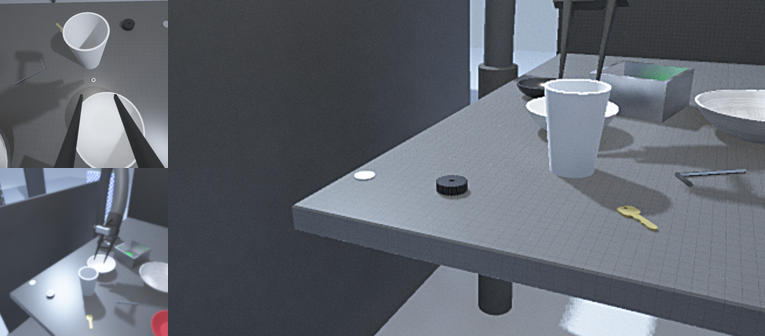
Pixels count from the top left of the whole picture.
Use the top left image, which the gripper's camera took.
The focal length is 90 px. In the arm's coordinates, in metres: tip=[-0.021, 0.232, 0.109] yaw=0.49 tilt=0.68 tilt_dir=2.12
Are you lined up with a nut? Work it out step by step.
Nut: pixel (93, 78)
Spot straight below the gripper: (97, 98)
Error right in the picture ≈ -0.009 m
Error up in the picture ≈ 0.048 m
Picture right, in the arm's axes = (cos(yaw), sin(yaw)) = (cos(0.49), sin(0.49)) = (0.882, 0.471)
Picture up, in the arm's axes = (-sin(yaw), cos(yaw)) = (-0.471, 0.882)
Move = error right * picture right + error up * picture up = -0.009 * (0.882, 0.471) + 0.048 * (-0.471, 0.882) = (-0.031, 0.038) m
Target = tip + move = (-0.021, 0.232) + (-0.031, 0.038) = (-0.052, 0.270) m
Length of the move = sqrt((-0.031)^2 + 0.038^2) = 0.049 m
Lined up (within 0.02 m)? 0.049 >= 0.02, so no
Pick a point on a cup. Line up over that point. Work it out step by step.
Cup: pixel (87, 37)
Spot straight below the gripper: (97, 98)
Error right in the picture ≈ -0.021 m
Error up in the picture ≈ 0.130 m
Picture right, in the arm's axes = (cos(yaw), sin(yaw)) = (cos(0.49), sin(0.49)) = (0.882, 0.471)
Picture up, in the arm's axes = (-sin(yaw), cos(yaw)) = (-0.471, 0.882)
Move = error right * picture right + error up * picture up = -0.021 * (0.882, 0.471) + 0.130 * (-0.471, 0.882) = (-0.080, 0.105) m
Target = tip + move = (-0.021, 0.232) + (-0.080, 0.105) = (-0.101, 0.337) m
Length of the move = sqrt((-0.080)^2 + 0.105^2) = 0.132 m
Already lined up (within 0.02 m)? 0.132 >= 0.02, so no
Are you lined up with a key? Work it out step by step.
Key: pixel (59, 27)
Spot straight below the gripper: (97, 98)
Error right in the picture ≈ -0.110 m
Error up in the picture ≈ 0.210 m
Picture right, in the arm's axes = (cos(yaw), sin(yaw)) = (cos(0.49), sin(0.49)) = (0.882, 0.471)
Picture up, in the arm's axes = (-sin(yaw), cos(yaw)) = (-0.471, 0.882)
Move = error right * picture right + error up * picture up = -0.110 * (0.882, 0.471) + 0.210 * (-0.471, 0.882) = (-0.196, 0.133) m
Target = tip + move = (-0.021, 0.232) + (-0.196, 0.133) = (-0.217, 0.365) m
Length of the move = sqrt((-0.196)^2 + 0.133^2) = 0.237 m
Lined up (within 0.02 m)? 0.237 >= 0.02, so no
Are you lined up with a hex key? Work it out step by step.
Hex key: pixel (33, 74)
Spot straight below the gripper: (97, 98)
Error right in the picture ≈ -0.165 m
Error up in the picture ≈ 0.063 m
Picture right, in the arm's axes = (cos(yaw), sin(yaw)) = (cos(0.49), sin(0.49)) = (0.882, 0.471)
Picture up, in the arm's axes = (-sin(yaw), cos(yaw)) = (-0.471, 0.882)
Move = error right * picture right + error up * picture up = -0.165 * (0.882, 0.471) + 0.063 * (-0.471, 0.882) = (-0.175, -0.022) m
Target = tip + move = (-0.021, 0.232) + (-0.175, -0.022) = (-0.196, 0.210) m
Length of the move = sqrt((-0.175)^2 + (-0.022)^2) = 0.176 m
Lined up (within 0.02 m)? 0.176 >= 0.02, so no
